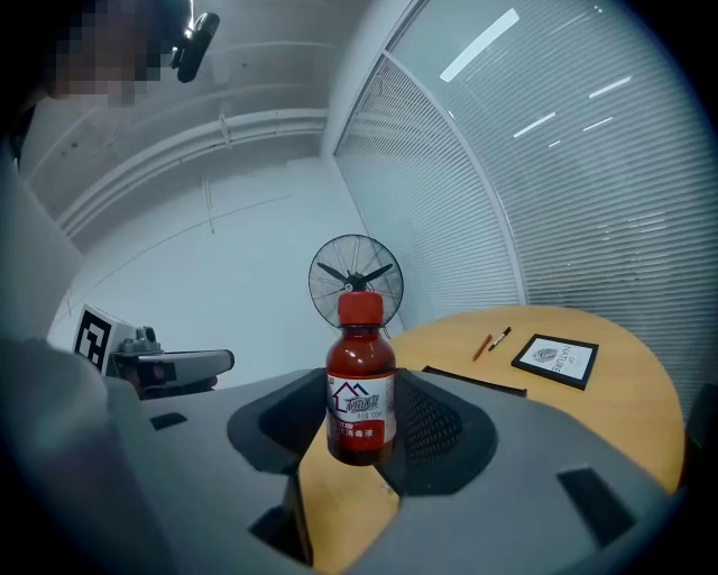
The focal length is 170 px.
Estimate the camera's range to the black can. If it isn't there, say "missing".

missing

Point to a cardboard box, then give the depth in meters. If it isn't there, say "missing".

missing

